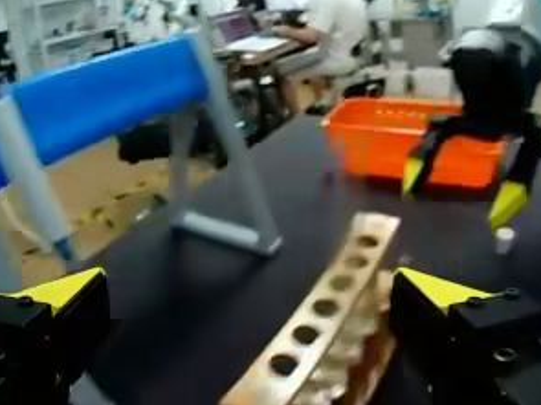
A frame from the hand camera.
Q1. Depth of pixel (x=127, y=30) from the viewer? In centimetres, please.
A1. About 470.2 centimetres.

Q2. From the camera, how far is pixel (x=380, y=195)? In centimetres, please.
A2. About 57.6 centimetres.

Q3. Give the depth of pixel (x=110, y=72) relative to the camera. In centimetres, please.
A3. About 30.2 centimetres.

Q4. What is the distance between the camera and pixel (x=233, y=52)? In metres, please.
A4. About 2.123 metres.

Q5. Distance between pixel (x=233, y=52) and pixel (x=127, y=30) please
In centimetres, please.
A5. About 344.3 centimetres.

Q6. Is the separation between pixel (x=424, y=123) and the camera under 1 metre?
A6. Yep.

